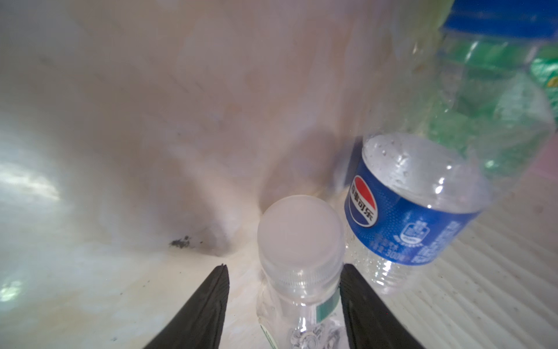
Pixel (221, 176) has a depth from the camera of 2.9 inches.
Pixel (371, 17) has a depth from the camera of 2.9 inches.
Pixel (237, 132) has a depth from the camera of 2.7 inches.
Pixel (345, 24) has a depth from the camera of 2.7 inches.
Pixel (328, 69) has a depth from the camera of 2.9 inches.
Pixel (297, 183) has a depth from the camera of 4.1 inches.
